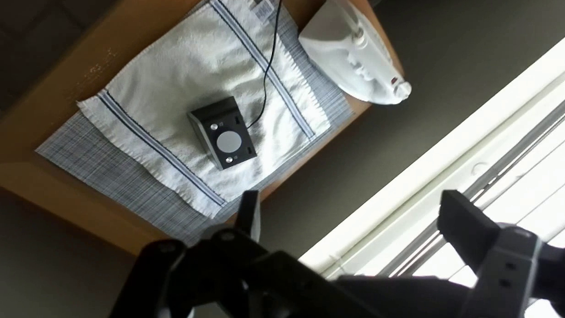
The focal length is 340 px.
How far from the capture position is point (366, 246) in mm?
656

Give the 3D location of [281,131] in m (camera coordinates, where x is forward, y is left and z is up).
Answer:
(0.636, 0.002, 0.052)

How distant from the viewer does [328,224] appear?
645 millimetres

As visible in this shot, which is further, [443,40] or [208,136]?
[443,40]

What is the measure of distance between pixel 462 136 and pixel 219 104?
445 millimetres

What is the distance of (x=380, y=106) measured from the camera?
0.71m

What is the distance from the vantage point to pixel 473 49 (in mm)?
694

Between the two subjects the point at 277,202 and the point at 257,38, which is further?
the point at 277,202

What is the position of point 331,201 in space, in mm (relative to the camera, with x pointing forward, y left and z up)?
(671, -98, -85)

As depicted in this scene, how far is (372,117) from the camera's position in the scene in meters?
0.74

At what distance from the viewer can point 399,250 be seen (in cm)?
68.8

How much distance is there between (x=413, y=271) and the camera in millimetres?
683

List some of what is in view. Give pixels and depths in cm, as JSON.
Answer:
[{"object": "white tag", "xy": [263, 10], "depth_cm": 53.0}]

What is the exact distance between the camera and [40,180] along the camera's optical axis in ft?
1.79

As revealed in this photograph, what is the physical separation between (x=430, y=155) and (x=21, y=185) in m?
0.69

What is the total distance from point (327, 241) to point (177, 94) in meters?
0.38

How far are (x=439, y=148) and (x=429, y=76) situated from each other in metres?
0.19

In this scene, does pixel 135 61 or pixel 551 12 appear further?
pixel 551 12
